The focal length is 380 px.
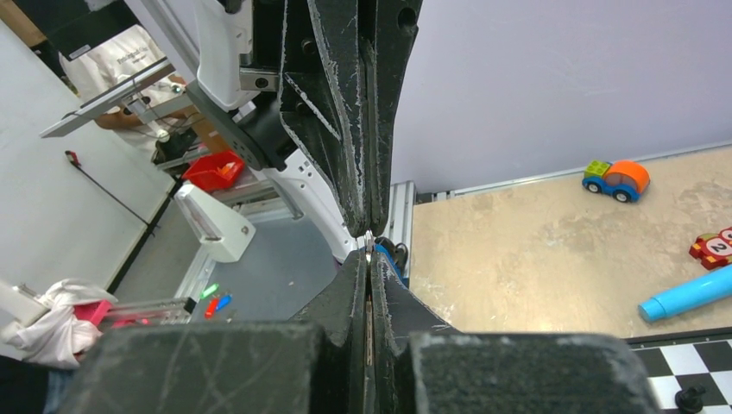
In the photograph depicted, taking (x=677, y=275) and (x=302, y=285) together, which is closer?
(x=677, y=275)

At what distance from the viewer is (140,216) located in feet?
9.071

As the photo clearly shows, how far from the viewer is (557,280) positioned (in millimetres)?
597

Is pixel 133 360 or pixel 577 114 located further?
pixel 577 114

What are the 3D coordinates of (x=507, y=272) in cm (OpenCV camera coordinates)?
(22.9, 10.4, 64.0)

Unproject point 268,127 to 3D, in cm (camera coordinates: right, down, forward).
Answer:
(-12.5, -10.2, 45.1)

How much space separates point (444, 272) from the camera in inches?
26.96

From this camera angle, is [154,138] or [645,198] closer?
[645,198]

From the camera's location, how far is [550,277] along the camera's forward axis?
606mm

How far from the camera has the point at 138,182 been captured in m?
2.810

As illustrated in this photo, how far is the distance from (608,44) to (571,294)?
1.368 ft

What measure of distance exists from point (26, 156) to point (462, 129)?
255.7cm

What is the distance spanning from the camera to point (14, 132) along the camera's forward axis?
6.840 ft

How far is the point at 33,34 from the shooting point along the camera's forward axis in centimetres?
221.3

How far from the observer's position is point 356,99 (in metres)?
0.134

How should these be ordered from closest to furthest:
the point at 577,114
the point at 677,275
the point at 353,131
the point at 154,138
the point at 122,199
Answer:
1. the point at 353,131
2. the point at 677,275
3. the point at 577,114
4. the point at 154,138
5. the point at 122,199

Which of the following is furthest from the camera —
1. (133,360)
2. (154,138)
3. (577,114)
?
(154,138)

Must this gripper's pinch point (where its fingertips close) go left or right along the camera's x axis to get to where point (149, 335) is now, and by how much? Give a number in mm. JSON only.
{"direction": "left", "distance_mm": 19}

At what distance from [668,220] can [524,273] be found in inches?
9.56

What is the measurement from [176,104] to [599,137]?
1.108 meters

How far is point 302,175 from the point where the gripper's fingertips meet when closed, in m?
0.363

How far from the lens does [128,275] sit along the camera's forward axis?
251.8 centimetres

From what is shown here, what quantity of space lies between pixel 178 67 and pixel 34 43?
239.3cm

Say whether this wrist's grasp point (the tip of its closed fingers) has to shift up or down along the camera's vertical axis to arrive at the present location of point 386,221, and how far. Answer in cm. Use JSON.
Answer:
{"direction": "up", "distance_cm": 2.3}

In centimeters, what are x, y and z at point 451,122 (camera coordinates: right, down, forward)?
(15.8, -18.1, 76.1)

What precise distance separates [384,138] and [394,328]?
81 mm

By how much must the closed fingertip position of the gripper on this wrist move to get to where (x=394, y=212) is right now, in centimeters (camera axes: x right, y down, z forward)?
(5.0, -2.5, 68.8)
